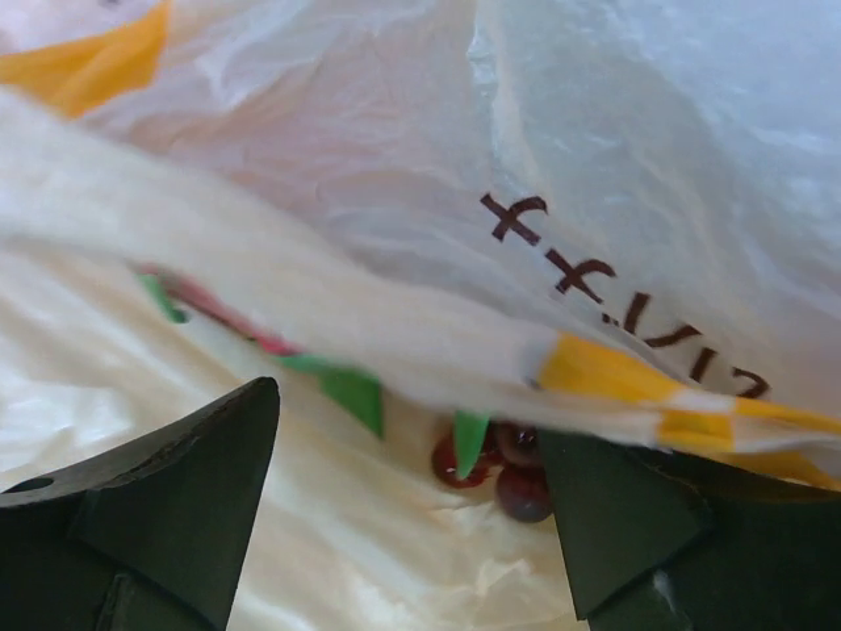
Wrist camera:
In the direction the fingers point, how far is the bag at [480, 204] ahead of the jaws?
(a) 0.04 m (b) 0.06 m (c) 0.09 m
Answer: b
